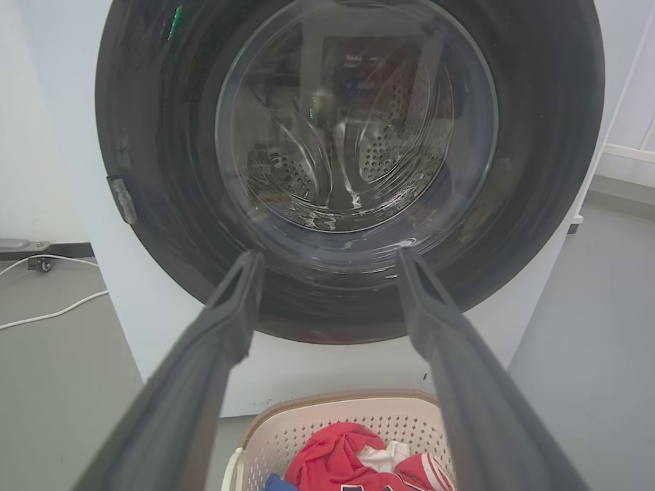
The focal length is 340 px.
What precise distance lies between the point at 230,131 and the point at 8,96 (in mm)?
833

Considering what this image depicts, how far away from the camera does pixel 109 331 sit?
80.1 cm

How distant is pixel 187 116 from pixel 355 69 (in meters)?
0.176

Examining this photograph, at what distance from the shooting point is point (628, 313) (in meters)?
0.841

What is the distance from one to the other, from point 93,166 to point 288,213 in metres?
0.209

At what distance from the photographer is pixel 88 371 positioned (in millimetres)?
703

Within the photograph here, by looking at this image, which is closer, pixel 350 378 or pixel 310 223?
pixel 310 223

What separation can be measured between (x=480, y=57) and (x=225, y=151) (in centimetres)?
27.5

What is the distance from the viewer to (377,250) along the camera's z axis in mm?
450

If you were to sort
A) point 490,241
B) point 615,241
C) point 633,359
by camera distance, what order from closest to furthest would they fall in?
1. point 490,241
2. point 633,359
3. point 615,241

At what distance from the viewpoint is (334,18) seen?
0.305 m

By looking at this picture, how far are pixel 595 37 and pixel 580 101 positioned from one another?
0.056 meters

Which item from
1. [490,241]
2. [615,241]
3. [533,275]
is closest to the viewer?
[490,241]

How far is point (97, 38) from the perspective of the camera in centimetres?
28.5

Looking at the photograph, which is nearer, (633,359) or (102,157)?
(102,157)

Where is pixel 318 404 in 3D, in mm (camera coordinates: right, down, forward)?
(-12, 226, 480)

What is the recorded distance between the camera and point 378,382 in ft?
1.861

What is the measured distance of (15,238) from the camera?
996mm

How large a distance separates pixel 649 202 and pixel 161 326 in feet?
6.188

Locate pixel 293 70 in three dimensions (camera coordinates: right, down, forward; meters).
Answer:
(-0.036, -0.179, 0.338)

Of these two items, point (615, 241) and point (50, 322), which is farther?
point (615, 241)

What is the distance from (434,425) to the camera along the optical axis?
1.583 feet

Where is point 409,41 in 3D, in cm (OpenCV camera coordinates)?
(8.1, -20.5, 32.4)
